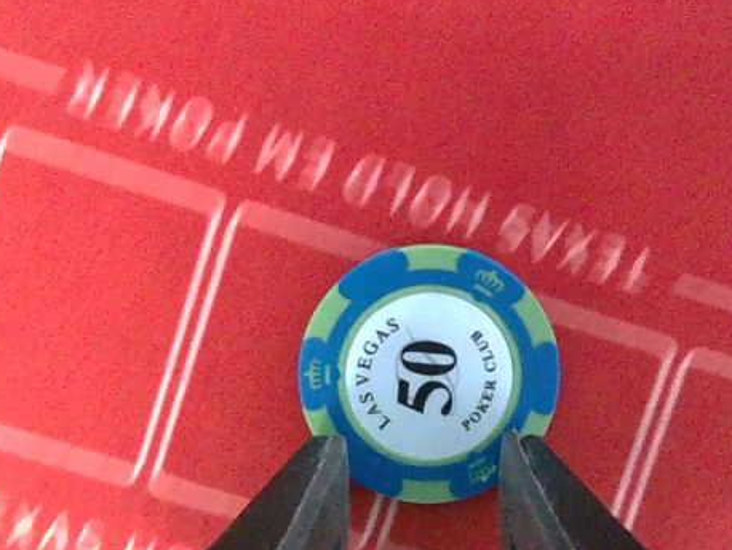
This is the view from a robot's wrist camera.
the spot at <660, 526> depth (millimeters) ... 98
the spot at <710, 79> to the spot at <307, 259> straight line (millimeters) ... 69
farther from camera (the spot at <301, 525> vs the spot at <168, 154>) ... spot at <168, 154>
estimated depth of the spot at <587, 221> (millimeters) ... 95
range the spot at <587, 221> to the spot at <301, 525> (millimeters) ... 60
the spot at <168, 154> to the spot at <171, 421> dist (millimeters) ... 41
depth at the spot at <710, 79> (millimeters) ... 92
